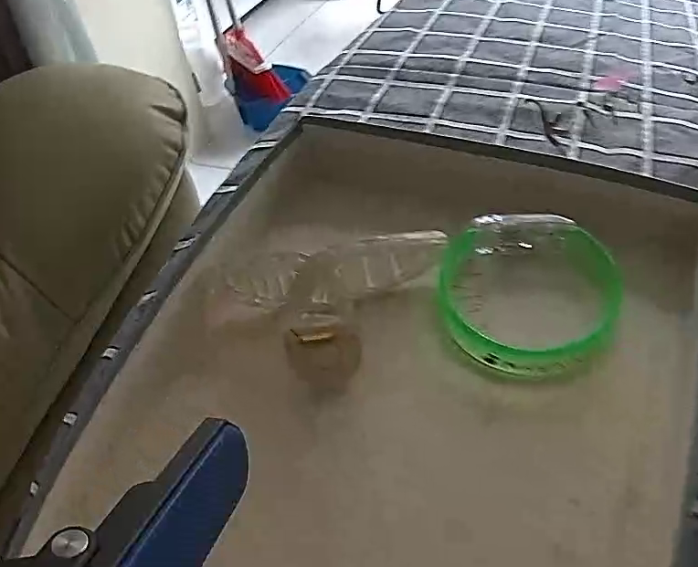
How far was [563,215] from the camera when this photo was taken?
24.2 centimetres

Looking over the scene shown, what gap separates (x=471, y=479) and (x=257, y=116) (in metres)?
1.229

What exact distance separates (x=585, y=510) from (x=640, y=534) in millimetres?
22

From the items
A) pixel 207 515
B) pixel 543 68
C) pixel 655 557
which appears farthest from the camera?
pixel 543 68

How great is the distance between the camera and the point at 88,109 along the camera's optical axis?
20.13 inches

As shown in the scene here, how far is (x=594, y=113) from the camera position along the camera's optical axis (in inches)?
12.06

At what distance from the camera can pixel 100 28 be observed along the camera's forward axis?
900mm

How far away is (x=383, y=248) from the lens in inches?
9.17

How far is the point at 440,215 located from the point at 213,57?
1.283m

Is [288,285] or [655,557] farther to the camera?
[288,285]

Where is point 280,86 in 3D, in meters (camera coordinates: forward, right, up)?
(1.251, -0.172, 0.450)

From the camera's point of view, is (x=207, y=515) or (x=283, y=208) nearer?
(x=207, y=515)

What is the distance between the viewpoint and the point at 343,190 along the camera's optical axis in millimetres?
285

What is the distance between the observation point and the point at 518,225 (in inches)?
9.25

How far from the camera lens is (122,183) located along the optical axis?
482 millimetres

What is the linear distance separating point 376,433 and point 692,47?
371mm

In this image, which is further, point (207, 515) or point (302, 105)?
point (302, 105)

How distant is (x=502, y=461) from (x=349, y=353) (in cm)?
7.0

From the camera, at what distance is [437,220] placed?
0.263 metres

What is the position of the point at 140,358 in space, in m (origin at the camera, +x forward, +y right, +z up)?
(0.221, -0.087, -0.031)

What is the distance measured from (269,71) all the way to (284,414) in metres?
1.151

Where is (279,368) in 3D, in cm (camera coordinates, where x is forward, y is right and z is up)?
(23.1, -2.9, -3.5)

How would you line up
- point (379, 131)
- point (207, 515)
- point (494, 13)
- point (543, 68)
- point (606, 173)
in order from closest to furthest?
1. point (207, 515)
2. point (606, 173)
3. point (379, 131)
4. point (543, 68)
5. point (494, 13)
